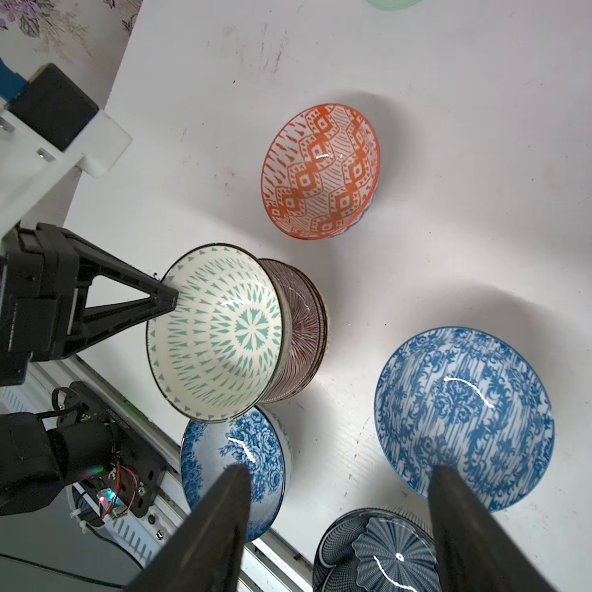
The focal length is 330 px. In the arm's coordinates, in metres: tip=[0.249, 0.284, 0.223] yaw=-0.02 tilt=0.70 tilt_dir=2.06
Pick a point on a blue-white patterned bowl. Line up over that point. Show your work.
Blue-white patterned bowl: at (463, 405)
Going straight down, the gripper lands at: (422, 391)
Error right in the image ≈ 0.031 m
Error up in the image ≈ -0.009 m
Image right, in the arm's axes = (cos(yaw), sin(yaw)) = (cos(-0.02), sin(-0.02)) = (1.000, -0.020)
Image up, in the arm's axes = (-sin(yaw), cos(yaw)) = (0.020, 1.000)
Move = error right × image right + error up × image up = 0.031 × (1.000, -0.020) + (-0.009) × (0.020, 1.000) = (0.031, -0.010) m
New position = tip + move = (0.249, 0.284) + (0.031, -0.010) = (0.280, 0.274) m
Distance to move = √(0.031² + (-0.010)²) = 0.033 m
Lined up already (within 0.02 m)? 0.033 ≥ 0.02, so no
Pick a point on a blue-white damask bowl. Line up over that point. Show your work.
Blue-white damask bowl: at (249, 440)
Going straight down, the gripper lands at: (422, 391)
Error right in the image ≈ -0.178 m
Error up in the image ≈ -0.059 m
Image right, in the arm's axes = (cos(yaw), sin(yaw)) = (cos(-0.02), sin(-0.02)) = (1.000, -0.020)
Image up, in the arm's axes = (-sin(yaw), cos(yaw)) = (0.020, 1.000)
Move = error right × image right + error up × image up = -0.178 × (1.000, -0.020) + (-0.059) × (0.020, 1.000) = (-0.179, -0.055) m
New position = tip + move = (0.249, 0.284) + (-0.179, -0.055) = (0.070, 0.229) m
Distance to move = √((-0.179)² + (-0.055)²) = 0.187 m
Lined up already (within 0.02 m)? 0.187 ≥ 0.02, so no
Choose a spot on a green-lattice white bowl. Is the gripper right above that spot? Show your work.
Green-lattice white bowl: at (216, 346)
Going straight down, the gripper lands at: (422, 391)
Error right in the image ≈ -0.159 m
Error up in the image ≈ 0.033 m
Image right, in the arm's axes = (cos(yaw), sin(yaw)) = (cos(-0.02), sin(-0.02)) = (1.000, -0.020)
Image up, in the arm's axes = (-sin(yaw), cos(yaw)) = (0.020, 1.000)
Move = error right × image right + error up × image up = -0.159 × (1.000, -0.020) + 0.033 × (0.020, 1.000) = (-0.158, 0.036) m
New position = tip + move = (0.249, 0.284) + (-0.158, 0.036) = (0.091, 0.320) m
Distance to move = √((-0.158)² + 0.036²) = 0.162 m
Lined up (within 0.02 m)? 0.162 ≥ 0.02, so no
